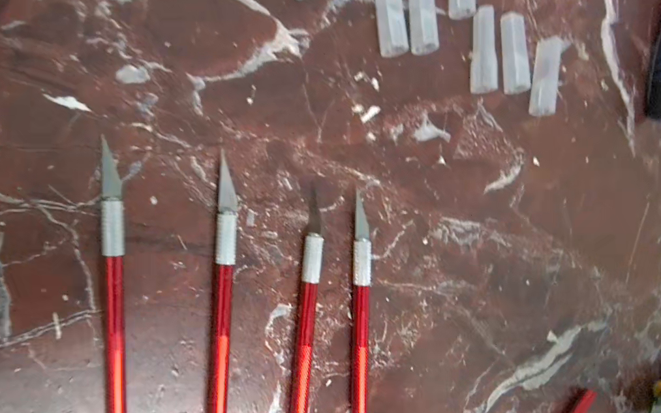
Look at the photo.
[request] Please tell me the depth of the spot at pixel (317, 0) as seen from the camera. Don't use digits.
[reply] Twenty-two centimetres.
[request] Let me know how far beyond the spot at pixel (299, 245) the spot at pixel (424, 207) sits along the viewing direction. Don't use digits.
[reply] Five centimetres.
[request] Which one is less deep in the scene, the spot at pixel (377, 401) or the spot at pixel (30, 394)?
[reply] The spot at pixel (30, 394).
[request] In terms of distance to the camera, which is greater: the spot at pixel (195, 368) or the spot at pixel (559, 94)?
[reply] The spot at pixel (559, 94).
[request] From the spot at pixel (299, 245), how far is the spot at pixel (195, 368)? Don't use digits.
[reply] Seven centimetres.
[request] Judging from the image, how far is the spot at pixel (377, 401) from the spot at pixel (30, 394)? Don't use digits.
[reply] Sixteen centimetres.
